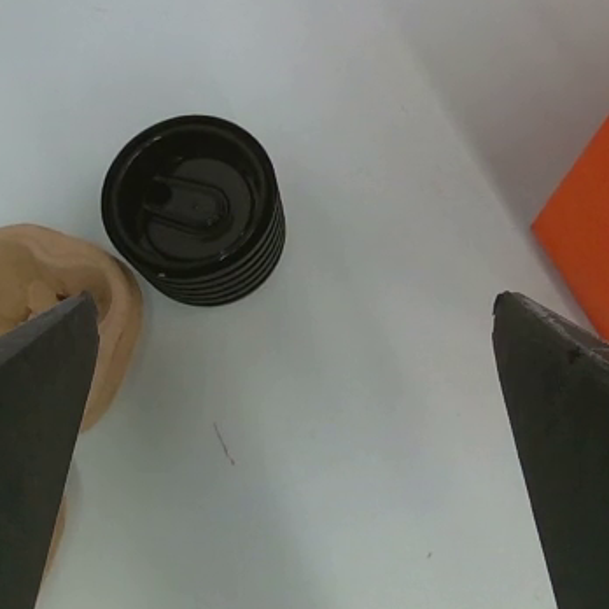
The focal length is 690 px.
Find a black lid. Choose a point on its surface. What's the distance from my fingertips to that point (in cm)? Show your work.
Where the fingertips would meet: at (291, 314), depth ~ 14.9 cm
Black lid: at (191, 205), depth ~ 36.2 cm
Forward = object depth - fingertip depth = 36.2 - 14.9 = 21.3 cm
Right of the fingertips ~ -5.5 cm
Down from the fingertips ~ -3.2 cm
Total distance = sqrt(forward**2 + right**2 + down**2) = sqrt(21.3**2 + (-5.5)**2 + (-3.2)**2) = 22.2 cm
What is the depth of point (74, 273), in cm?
36.1
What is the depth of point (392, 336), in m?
0.386
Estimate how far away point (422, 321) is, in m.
0.387
